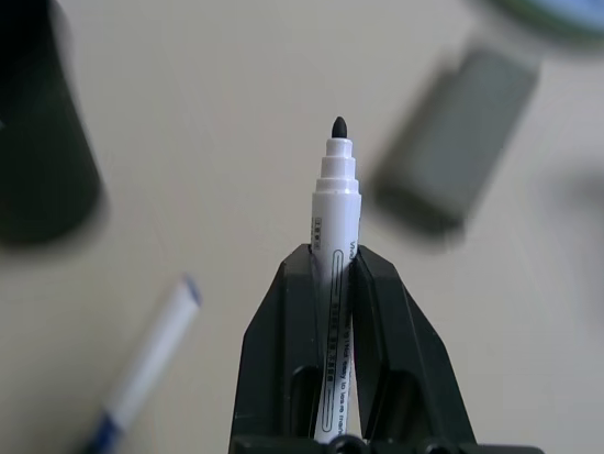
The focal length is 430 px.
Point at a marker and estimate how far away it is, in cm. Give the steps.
Location: (130, 395)
Edges: (115, 387), (143, 404)
Size in the image = √((143 - 115)² + (404 - 387)²) = 33 px
Real size ≈ 1.6 cm
Depth = focal length · real size / size in the image = 430 · 1.6 / 33 = 20.8 cm
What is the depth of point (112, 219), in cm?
24.3
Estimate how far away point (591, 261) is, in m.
0.281
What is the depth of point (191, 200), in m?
0.255
